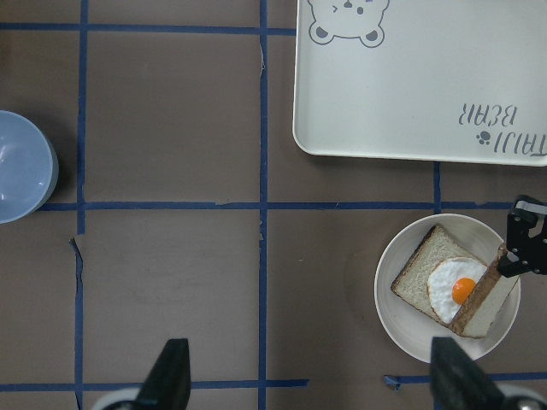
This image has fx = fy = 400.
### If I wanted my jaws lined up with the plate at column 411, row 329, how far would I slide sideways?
It comes to 16.7 cm to the right.

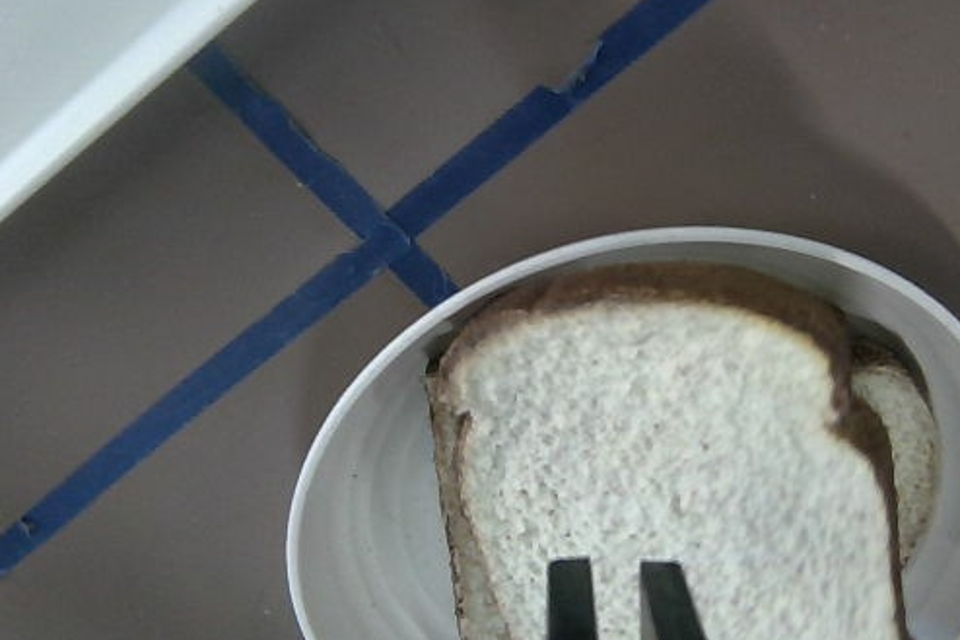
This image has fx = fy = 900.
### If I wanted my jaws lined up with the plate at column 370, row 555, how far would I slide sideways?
It comes to 6.1 cm to the left.

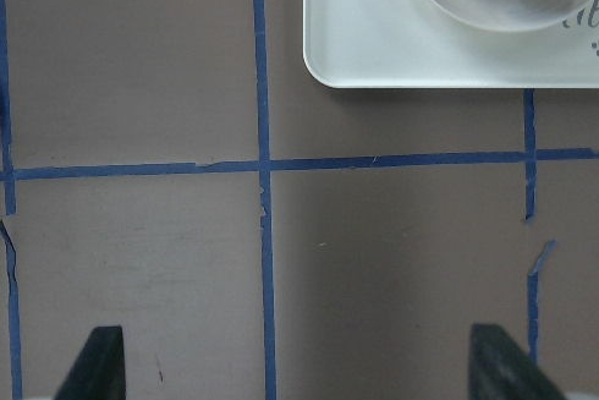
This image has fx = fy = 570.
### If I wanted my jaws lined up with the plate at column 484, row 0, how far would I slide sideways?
It comes to 19.8 cm to the right.

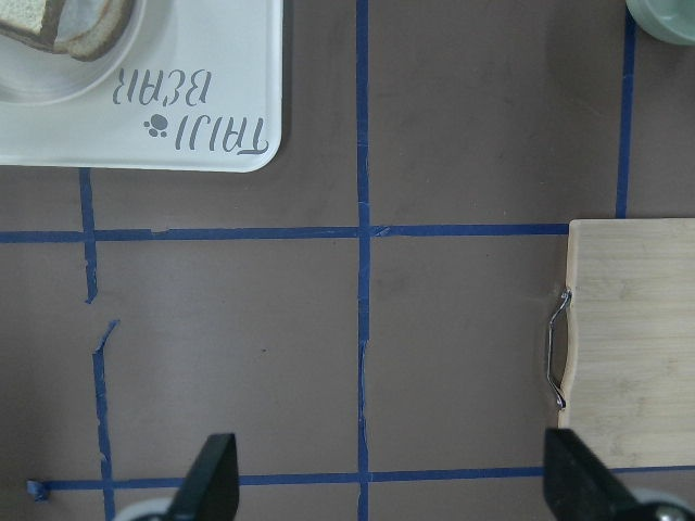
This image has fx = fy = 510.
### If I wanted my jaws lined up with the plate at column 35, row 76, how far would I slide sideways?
It comes to 28.0 cm to the left.

